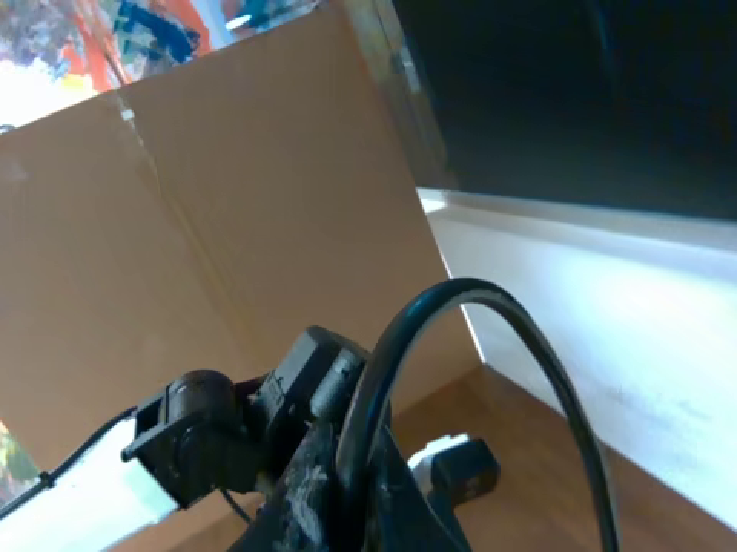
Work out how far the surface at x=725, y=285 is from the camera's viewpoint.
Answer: 0.461 metres
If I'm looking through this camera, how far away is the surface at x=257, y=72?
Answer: 0.855 metres
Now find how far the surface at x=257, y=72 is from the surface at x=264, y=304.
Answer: 0.412 metres
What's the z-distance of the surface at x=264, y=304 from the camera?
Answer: 0.924 metres
